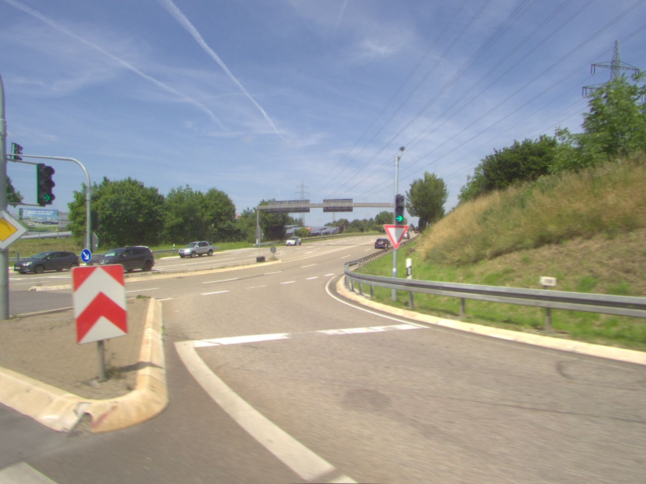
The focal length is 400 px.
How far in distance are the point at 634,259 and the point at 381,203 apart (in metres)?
52.4

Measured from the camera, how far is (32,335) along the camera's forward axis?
6524mm

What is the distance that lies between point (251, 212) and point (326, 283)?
59.1 m

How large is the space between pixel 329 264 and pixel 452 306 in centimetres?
2390

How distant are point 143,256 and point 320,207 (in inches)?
1552

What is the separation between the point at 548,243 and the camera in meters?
12.3

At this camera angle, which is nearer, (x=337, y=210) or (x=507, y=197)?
(x=507, y=197)

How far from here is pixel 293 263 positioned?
3464cm

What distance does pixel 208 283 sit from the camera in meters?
19.5

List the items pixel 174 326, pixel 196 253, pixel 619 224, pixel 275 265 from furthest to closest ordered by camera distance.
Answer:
pixel 196 253
pixel 275 265
pixel 619 224
pixel 174 326

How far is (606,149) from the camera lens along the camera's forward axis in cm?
1650

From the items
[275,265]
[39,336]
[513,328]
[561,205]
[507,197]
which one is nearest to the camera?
[39,336]

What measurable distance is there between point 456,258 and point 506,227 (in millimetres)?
2534

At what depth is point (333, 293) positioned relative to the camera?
16.6 meters

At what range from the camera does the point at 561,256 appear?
11.1 meters

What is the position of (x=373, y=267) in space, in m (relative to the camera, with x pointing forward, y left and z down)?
(32.81, -4.23, 2.03)

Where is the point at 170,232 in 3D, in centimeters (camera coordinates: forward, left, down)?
(5840, 2210, -137)

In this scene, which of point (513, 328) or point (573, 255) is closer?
point (513, 328)

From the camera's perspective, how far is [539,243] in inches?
490

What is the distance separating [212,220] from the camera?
6554 cm

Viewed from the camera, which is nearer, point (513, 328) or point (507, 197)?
point (513, 328)

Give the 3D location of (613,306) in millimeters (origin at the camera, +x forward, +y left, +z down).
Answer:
(6315, -4743, 1011)

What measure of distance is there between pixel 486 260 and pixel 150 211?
51837 millimetres
